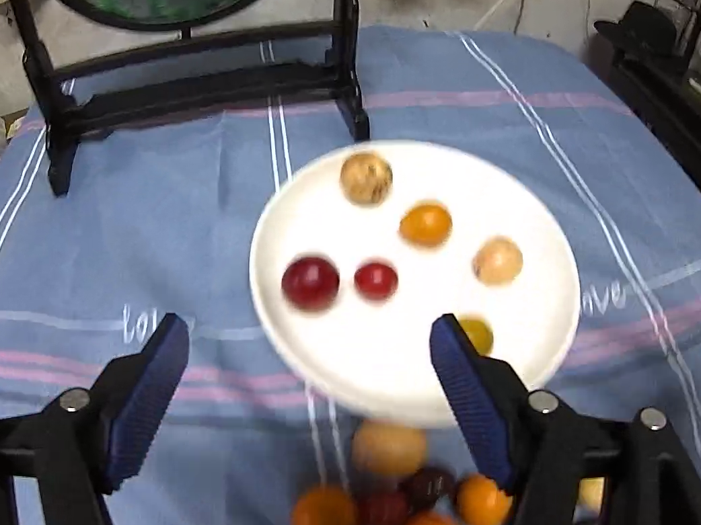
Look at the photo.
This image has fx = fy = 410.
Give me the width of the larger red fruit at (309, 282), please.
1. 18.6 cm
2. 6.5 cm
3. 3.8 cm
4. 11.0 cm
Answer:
3
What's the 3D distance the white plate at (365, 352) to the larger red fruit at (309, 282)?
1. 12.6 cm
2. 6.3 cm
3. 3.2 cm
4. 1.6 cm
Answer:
2
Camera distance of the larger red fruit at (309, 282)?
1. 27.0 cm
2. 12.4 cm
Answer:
1
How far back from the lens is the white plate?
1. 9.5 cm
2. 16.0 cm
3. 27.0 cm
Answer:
3
